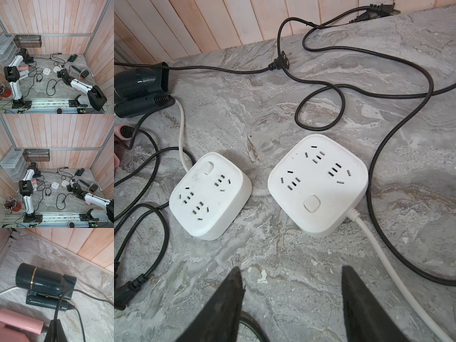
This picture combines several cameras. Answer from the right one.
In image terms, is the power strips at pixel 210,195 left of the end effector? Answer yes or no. yes
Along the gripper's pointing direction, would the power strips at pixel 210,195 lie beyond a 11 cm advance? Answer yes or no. yes
